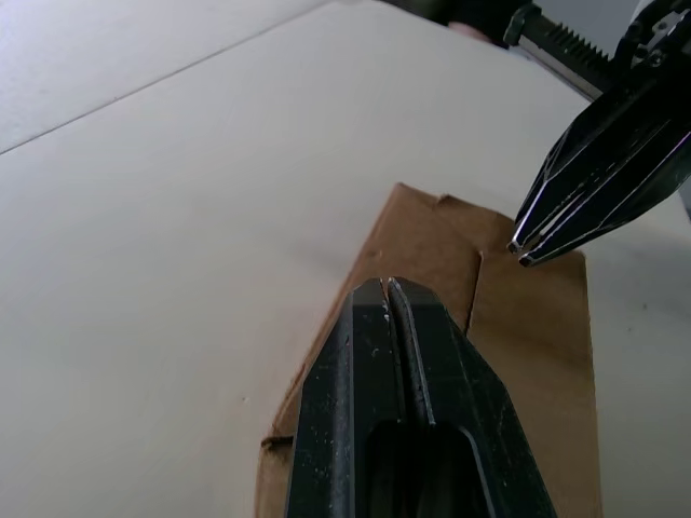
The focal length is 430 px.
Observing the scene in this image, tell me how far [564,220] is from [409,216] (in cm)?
4.2

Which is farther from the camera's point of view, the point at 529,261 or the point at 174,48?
the point at 174,48

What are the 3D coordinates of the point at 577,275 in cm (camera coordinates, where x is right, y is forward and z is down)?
(7.1, 12.9, 0.6)

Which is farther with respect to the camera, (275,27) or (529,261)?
(275,27)

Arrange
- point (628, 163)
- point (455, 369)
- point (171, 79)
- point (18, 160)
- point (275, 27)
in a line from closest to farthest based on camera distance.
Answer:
1. point (455, 369)
2. point (628, 163)
3. point (18, 160)
4. point (171, 79)
5. point (275, 27)

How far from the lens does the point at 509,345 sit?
4.27 inches

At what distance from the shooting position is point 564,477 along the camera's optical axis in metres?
0.09

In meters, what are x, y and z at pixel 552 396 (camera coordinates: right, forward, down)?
(0.050, 0.102, 0.034)

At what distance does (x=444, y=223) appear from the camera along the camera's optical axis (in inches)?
4.98

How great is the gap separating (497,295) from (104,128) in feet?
0.71

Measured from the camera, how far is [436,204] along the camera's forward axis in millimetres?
133

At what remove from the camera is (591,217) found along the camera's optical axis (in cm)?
11.0

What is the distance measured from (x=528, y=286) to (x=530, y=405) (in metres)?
0.04

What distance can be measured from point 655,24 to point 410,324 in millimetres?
134

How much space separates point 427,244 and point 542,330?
38 millimetres

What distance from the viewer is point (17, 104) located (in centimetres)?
22.0

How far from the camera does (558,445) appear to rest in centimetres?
9.5

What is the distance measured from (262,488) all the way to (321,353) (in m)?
0.03

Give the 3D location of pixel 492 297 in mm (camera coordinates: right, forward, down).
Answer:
(40, 116, 11)

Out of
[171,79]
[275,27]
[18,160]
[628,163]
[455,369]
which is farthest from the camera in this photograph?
[275,27]

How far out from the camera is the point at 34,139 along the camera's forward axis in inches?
8.11

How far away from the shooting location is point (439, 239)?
12.3cm
